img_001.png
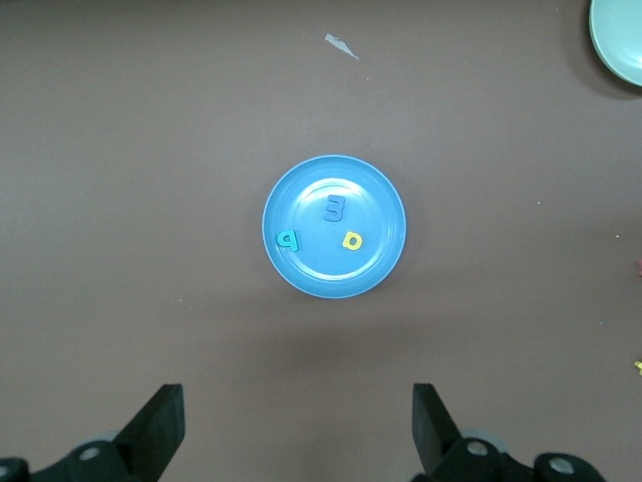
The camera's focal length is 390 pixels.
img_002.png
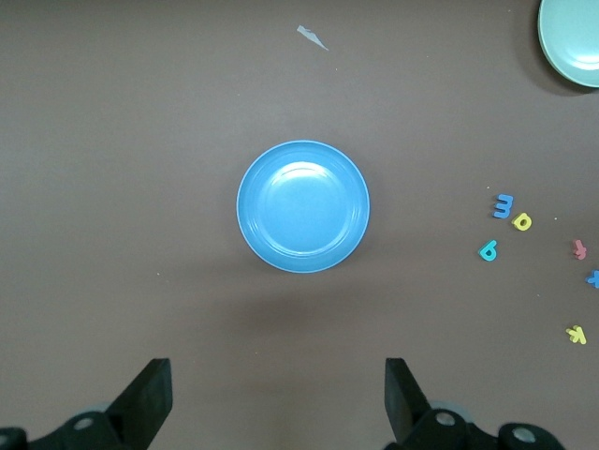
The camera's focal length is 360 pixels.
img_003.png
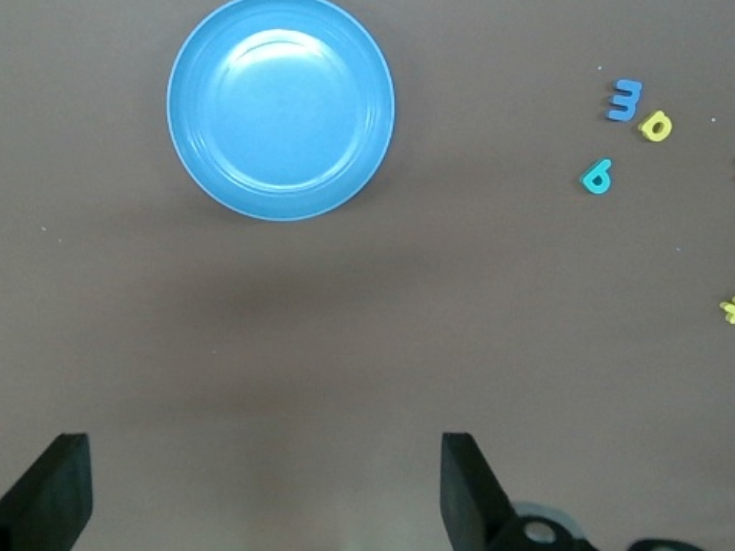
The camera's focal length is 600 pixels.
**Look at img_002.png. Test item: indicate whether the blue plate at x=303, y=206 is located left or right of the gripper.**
Right

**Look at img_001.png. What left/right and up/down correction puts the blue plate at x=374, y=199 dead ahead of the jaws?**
Right 8.0 centimeters, up 9.3 centimeters

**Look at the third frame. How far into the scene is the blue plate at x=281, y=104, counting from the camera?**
~53.3 centimeters

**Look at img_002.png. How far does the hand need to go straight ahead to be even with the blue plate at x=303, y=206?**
~40.0 centimeters

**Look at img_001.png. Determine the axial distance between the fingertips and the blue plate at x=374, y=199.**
~39.0 centimeters

